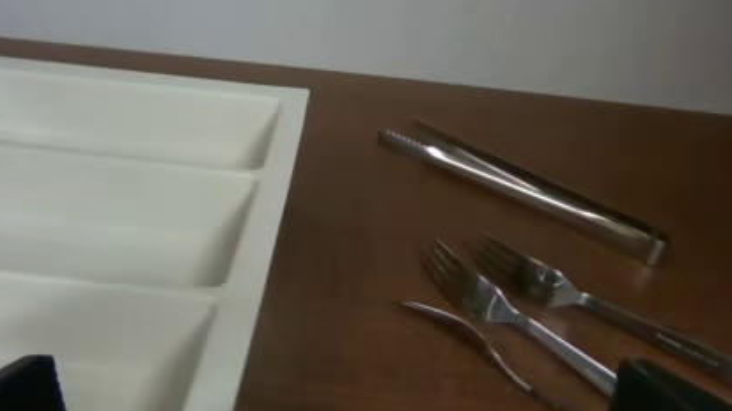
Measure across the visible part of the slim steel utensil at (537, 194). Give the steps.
Actual size ≈ 19.4 cm
Endpoints: (422, 142), (666, 252)
Apparent size = √((666 − 422)² + (252 − 142)²) = 268 px
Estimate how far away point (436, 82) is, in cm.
61.7
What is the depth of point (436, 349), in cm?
30.5
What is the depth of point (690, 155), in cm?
52.6
